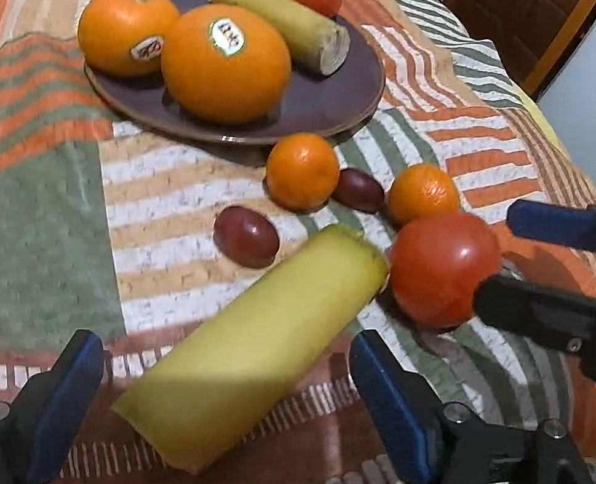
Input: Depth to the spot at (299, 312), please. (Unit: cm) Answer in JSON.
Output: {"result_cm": 12.2}
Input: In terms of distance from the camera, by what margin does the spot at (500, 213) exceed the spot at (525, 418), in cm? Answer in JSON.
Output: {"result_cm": 8.8}
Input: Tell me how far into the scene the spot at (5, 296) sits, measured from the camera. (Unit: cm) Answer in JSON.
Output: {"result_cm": 11.4}
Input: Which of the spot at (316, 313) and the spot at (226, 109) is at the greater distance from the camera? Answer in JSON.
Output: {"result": "spot at (226, 109)"}
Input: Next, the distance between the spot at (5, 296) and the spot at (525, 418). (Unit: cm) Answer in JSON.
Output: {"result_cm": 22.1}
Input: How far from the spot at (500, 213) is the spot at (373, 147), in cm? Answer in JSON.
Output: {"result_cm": 9.5}
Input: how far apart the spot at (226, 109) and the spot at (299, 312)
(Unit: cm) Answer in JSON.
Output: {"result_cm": 9.9}
